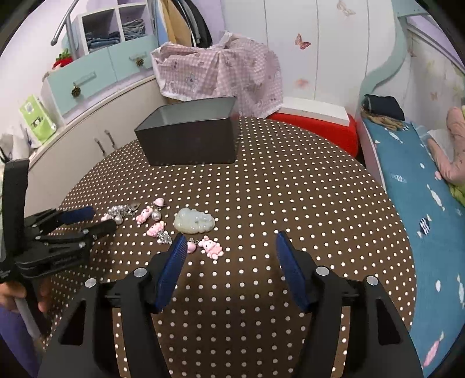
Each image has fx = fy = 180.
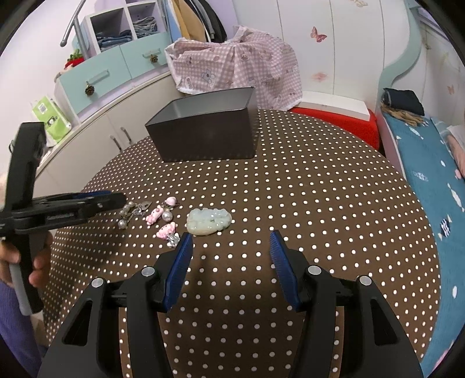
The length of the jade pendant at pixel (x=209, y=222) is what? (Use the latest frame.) Roughly 44 mm.
